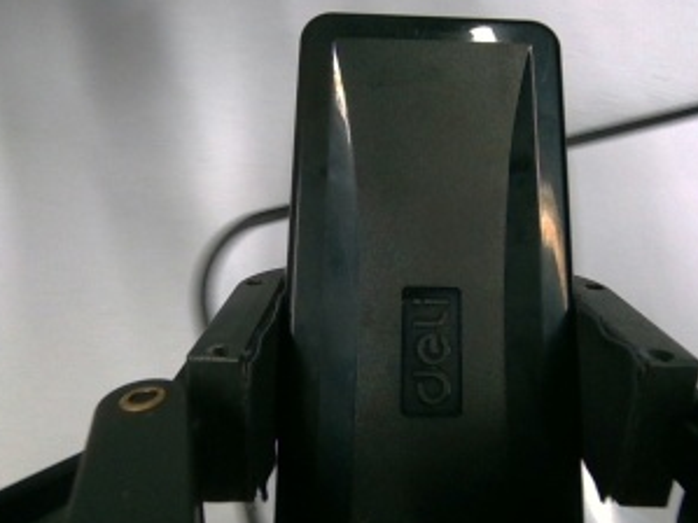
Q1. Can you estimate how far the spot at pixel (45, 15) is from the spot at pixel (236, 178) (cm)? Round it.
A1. 7 centimeters

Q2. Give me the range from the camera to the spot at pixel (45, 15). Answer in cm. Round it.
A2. 13 centimeters

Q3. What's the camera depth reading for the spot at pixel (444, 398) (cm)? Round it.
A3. 7 centimeters

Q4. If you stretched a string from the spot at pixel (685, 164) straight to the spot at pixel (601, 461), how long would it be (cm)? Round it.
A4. 9 centimeters

